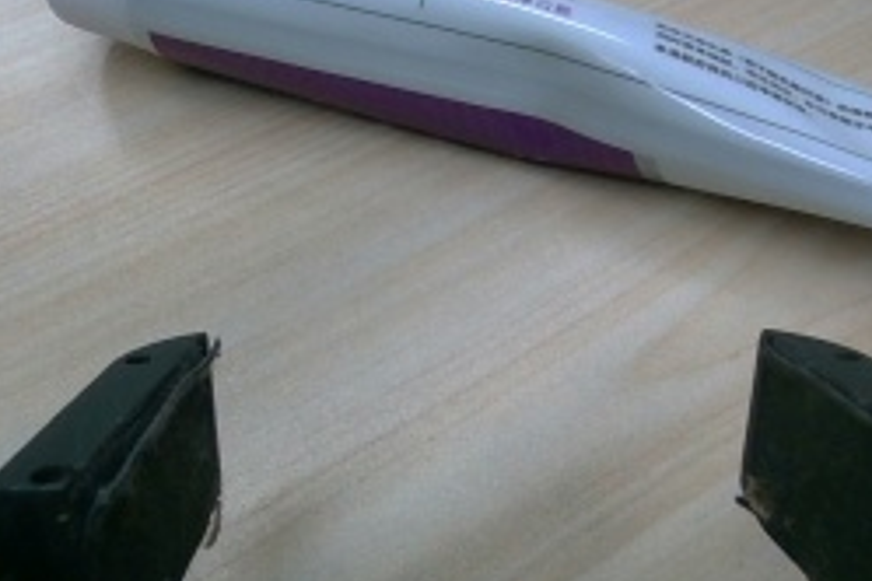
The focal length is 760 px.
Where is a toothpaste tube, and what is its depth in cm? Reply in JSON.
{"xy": [471, 54], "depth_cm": 14.3}
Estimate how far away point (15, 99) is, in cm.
16.1
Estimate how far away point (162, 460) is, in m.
0.078
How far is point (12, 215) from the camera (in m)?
0.147
